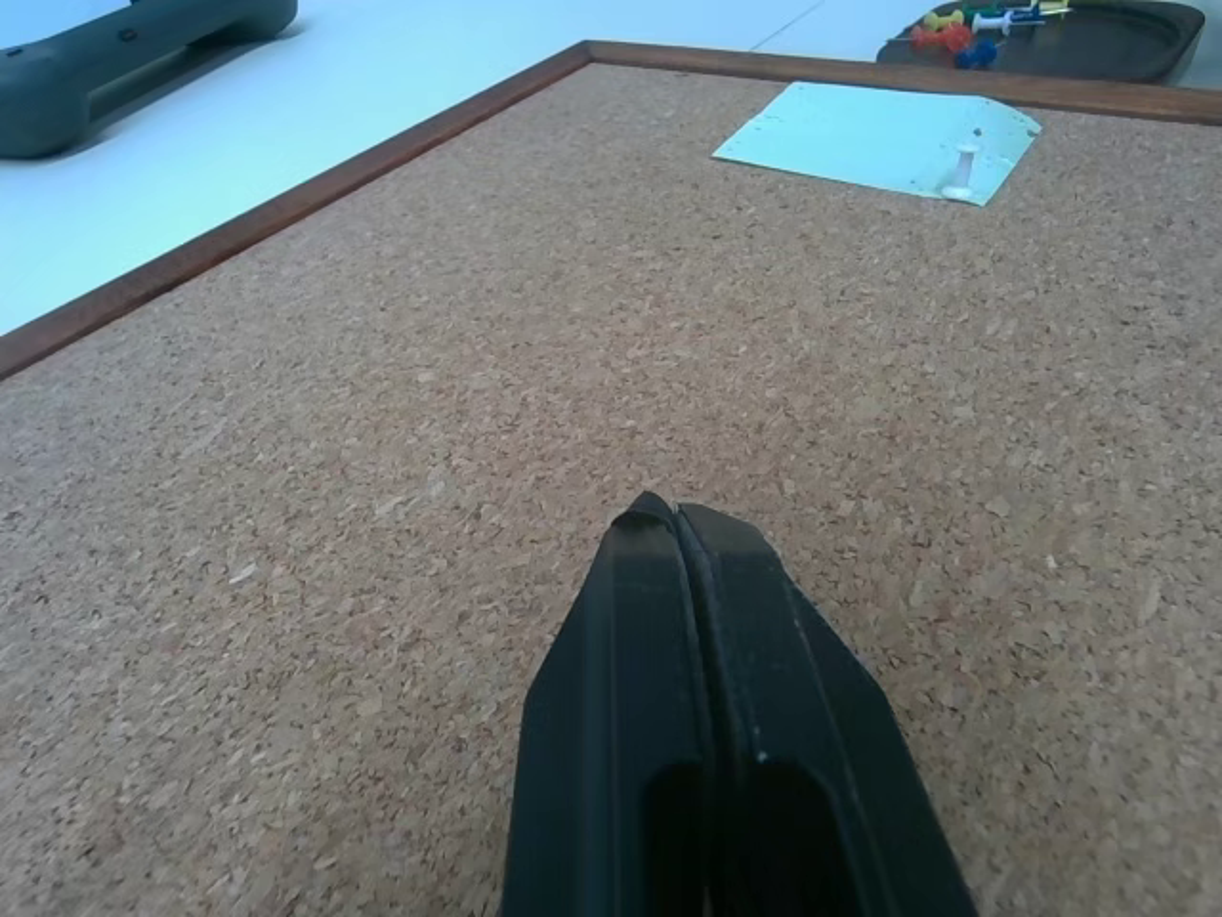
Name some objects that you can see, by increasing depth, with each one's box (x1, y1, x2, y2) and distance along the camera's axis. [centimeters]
1. cork board: [0, 65, 1222, 915]; 12.5 cm
2. colorful push pin: [941, 143, 978, 201]; 18.2 cm
3. light blue paper: [714, 82, 1041, 206]; 20.4 cm
4. black tray: [876, 2, 1205, 84]; 24.1 cm
5. colorful push pin: [955, 40, 999, 69]; 24.5 cm
6. colorful push pin: [909, 25, 972, 53]; 25.6 cm
7. dark green plastic object: [0, 0, 298, 159]; 32.0 cm

